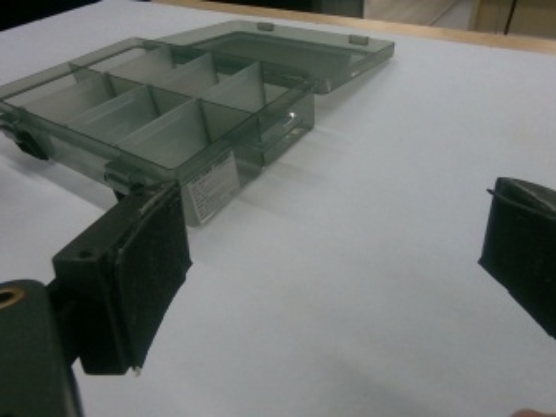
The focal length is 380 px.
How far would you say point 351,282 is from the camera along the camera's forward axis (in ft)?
0.57

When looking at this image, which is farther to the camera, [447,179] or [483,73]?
[483,73]

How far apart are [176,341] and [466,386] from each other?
0.12 meters

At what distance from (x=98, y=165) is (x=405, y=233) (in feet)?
0.59

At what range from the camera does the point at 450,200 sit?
20.7 centimetres

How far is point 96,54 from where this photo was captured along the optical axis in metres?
0.33

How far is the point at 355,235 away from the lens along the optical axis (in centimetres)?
19.7

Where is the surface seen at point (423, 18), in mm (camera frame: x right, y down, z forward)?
(1026, -1347, 2581)

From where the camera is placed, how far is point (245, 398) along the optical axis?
5.62 inches

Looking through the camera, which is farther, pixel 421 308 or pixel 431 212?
pixel 431 212

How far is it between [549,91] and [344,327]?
268mm

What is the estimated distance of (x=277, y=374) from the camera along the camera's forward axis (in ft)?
0.48

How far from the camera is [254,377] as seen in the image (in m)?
0.15

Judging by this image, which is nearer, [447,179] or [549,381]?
[549,381]

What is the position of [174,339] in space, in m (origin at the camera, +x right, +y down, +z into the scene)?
(-0.044, 0.056, 0.165)

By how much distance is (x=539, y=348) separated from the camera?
140mm

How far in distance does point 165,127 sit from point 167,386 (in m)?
0.14
